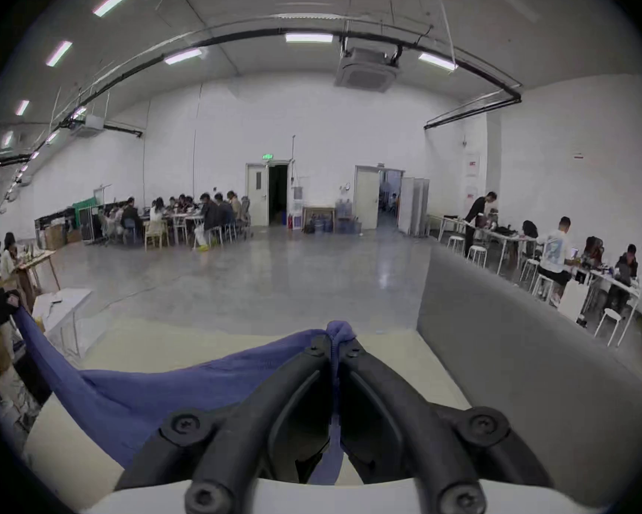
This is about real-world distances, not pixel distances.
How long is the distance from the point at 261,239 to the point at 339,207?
2547mm

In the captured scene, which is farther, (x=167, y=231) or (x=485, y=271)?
(x=167, y=231)

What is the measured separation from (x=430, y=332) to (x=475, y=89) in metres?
8.36

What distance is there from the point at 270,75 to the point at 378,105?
3810 millimetres

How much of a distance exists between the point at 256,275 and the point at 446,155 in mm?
7544

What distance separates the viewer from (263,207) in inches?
266.10

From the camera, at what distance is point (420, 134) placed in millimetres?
6081

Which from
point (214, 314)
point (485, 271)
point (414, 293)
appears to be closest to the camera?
point (485, 271)

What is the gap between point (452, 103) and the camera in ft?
18.34

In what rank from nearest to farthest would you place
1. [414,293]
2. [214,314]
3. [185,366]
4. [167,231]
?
[185,366], [214,314], [414,293], [167,231]

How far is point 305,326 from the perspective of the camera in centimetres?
210.4

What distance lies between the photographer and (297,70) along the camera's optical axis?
5.23m

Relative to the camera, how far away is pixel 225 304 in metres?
2.37

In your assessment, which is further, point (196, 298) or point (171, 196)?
point (171, 196)

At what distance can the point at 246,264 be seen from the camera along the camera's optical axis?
3709mm

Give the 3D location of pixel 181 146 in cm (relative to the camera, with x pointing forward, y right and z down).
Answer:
(572.7, -495.0, -380.3)

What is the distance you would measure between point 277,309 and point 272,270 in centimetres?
122.3

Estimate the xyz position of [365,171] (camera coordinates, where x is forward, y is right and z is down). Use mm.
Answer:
(6501, 1437, -2820)

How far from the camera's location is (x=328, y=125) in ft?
19.57

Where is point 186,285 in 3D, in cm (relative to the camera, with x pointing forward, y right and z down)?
(270.5, -198.5, 42.6)

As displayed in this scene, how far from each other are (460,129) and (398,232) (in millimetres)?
4921

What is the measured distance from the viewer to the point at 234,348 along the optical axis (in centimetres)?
97.9

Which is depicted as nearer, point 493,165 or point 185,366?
point 185,366
